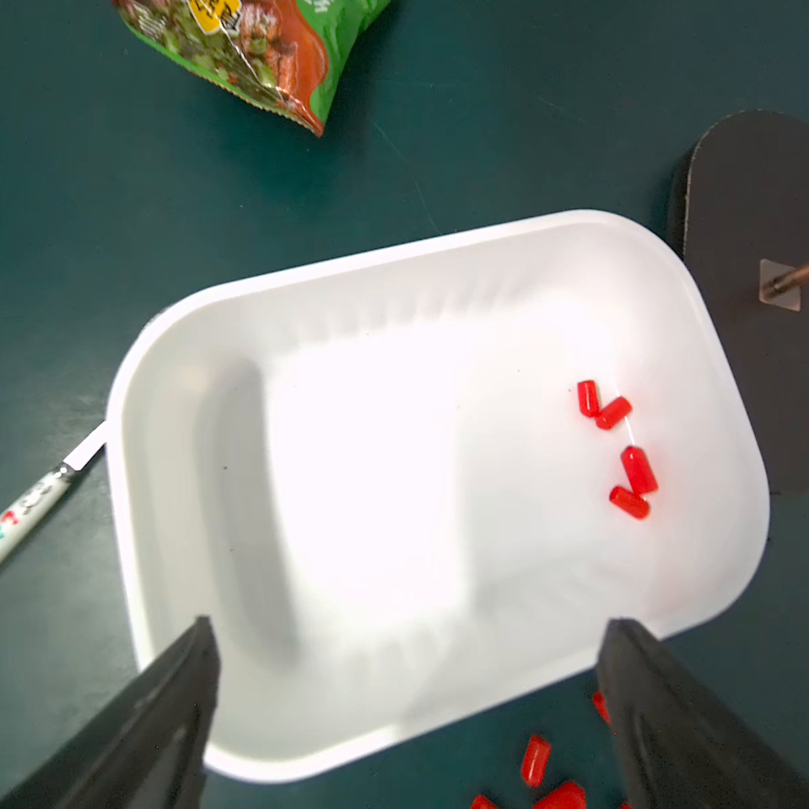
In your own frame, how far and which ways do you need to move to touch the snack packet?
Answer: The move is 65mm left, 130mm up and 205mm forward.
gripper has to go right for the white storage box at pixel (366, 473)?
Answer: No.
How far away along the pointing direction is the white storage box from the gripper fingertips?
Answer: Still 132mm.
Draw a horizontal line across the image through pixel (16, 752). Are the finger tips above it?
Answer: Yes.
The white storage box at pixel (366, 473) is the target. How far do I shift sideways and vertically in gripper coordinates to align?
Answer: The alignment correction needed for the white storage box at pixel (366, 473) in the gripper's frame is 19mm left and 51mm down.
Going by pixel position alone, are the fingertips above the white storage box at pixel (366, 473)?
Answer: No.
